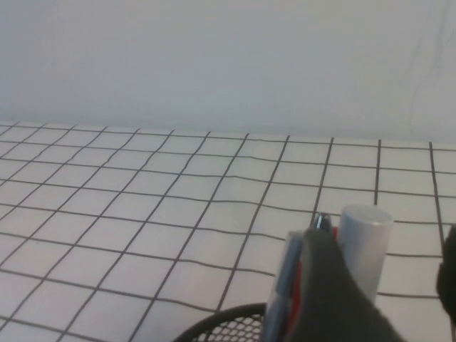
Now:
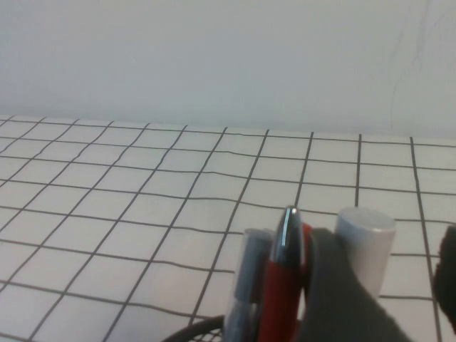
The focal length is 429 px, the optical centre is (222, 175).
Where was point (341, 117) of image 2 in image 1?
[361, 123]
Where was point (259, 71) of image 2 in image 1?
[280, 79]
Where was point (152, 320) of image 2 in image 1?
[178, 314]
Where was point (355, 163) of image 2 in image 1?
[375, 168]
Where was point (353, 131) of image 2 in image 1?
[373, 137]
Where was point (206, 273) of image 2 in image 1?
[229, 271]
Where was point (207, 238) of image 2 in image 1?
[230, 239]
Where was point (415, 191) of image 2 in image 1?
[433, 195]
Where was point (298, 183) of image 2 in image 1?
[318, 187]
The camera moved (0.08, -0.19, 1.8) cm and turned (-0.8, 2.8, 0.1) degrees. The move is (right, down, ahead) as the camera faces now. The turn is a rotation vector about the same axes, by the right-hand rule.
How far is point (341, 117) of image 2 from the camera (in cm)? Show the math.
In image 1: (361, 123)
Lens distortion: small
With the camera's turn undone = (361, 123) rotated by (0.8, -2.8, -0.1) degrees = (338, 117)
Shift in x = 338 - 341 = -3 px, too small to triangulate
Depth ≈ 47.3 cm
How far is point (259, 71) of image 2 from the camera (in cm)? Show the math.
In image 1: (280, 79)
Lens distortion: small
With the camera's turn undone = (280, 79) rotated by (0.8, -2.8, -0.1) degrees = (259, 73)
Shift in y = 73 - 71 = 2 px, too small to triangulate
Depth ≈ 47.2 cm
